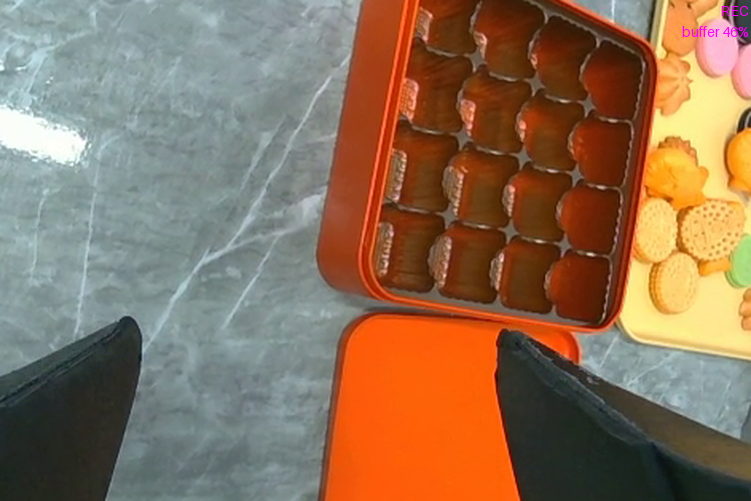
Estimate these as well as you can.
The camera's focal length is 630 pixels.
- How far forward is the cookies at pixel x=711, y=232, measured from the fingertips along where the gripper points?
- 24.8 centimeters from the fingertips.
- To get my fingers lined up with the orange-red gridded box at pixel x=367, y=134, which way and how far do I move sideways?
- Probably 1.7 centimeters to the right.
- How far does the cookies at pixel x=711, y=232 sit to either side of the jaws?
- 29.0 centimeters to the right to line up with the cookies at pixel x=711, y=232.
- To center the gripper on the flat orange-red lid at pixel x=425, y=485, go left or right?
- Right, as far as I can tell.
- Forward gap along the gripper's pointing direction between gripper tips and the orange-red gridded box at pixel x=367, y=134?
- It's 17.6 centimeters.
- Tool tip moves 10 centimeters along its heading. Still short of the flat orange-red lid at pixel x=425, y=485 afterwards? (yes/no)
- No
